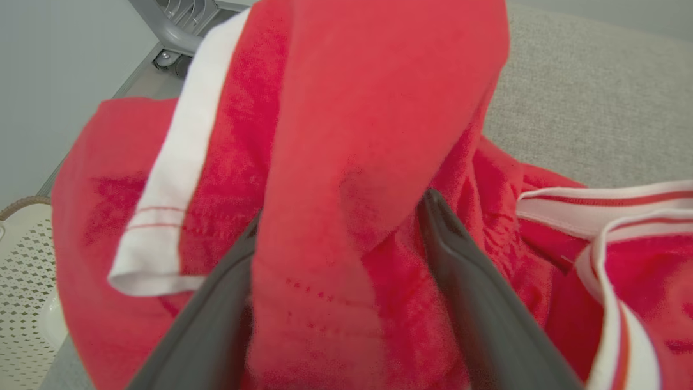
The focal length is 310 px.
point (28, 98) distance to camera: 45.8 centimetres.
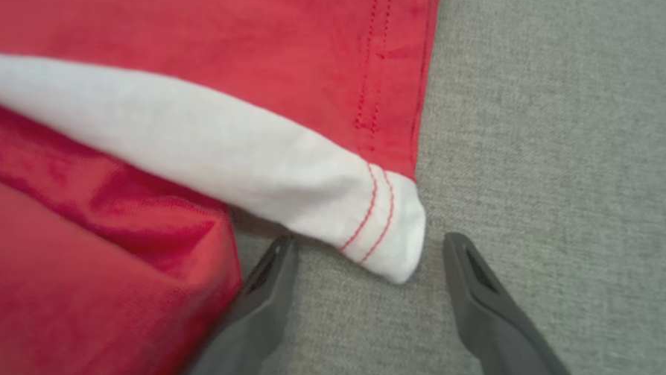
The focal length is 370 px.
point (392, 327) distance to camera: 9.2 centimetres.
